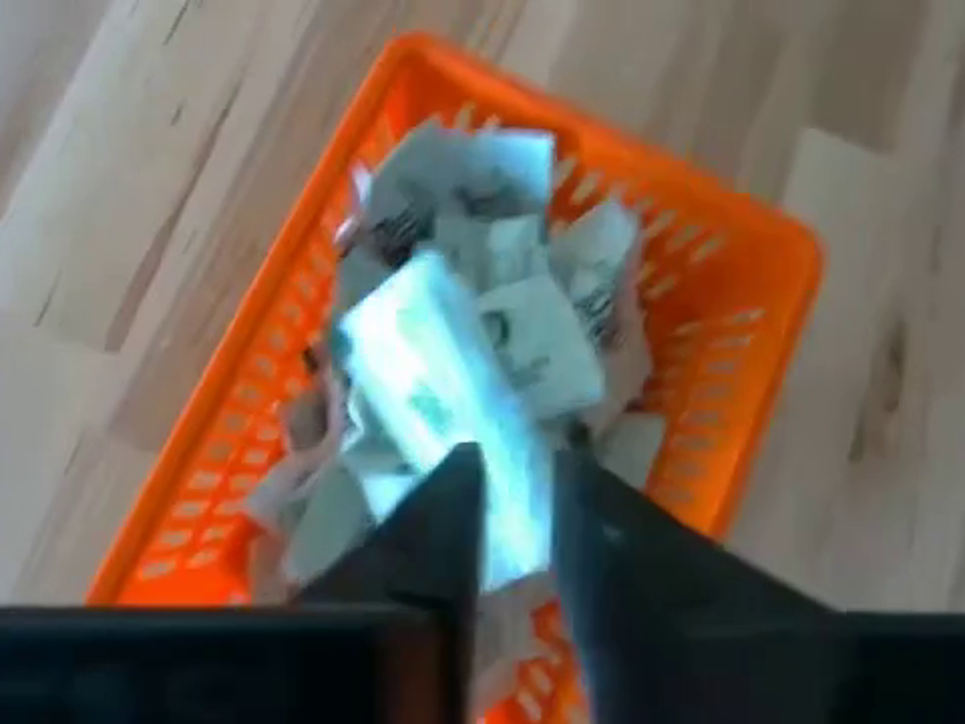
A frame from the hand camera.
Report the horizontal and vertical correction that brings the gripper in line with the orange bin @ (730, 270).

Right 2.3 in and up 0.8 in

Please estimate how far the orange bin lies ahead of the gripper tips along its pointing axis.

2.9 in

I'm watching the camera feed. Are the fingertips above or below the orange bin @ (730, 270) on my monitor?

Below

